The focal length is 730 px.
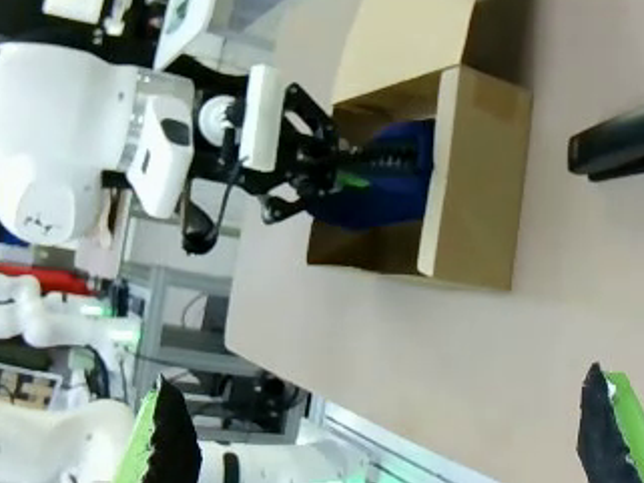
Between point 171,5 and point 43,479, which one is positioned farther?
point 171,5

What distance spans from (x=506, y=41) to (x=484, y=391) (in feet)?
1.09

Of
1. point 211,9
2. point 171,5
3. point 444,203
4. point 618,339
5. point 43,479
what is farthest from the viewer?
point 171,5

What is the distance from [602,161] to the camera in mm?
493

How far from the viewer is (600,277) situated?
526 mm

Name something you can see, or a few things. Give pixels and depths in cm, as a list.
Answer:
- box (466, 183): 59.6 cm

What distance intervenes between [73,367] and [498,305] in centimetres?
287.6

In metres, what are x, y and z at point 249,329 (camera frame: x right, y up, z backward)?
(-0.116, -0.142, -1.161)

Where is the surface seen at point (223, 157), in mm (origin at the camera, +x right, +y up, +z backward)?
(-76, 64, -558)

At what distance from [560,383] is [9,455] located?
72.2 centimetres

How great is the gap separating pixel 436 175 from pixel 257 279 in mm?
614

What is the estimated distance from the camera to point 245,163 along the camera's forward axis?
0.52 meters

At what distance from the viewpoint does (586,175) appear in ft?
1.82

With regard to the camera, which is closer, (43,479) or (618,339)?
(618,339)

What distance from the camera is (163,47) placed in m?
2.23

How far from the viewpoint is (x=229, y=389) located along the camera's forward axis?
9.590ft

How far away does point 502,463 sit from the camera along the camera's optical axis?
1.934 ft

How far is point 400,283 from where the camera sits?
0.79m
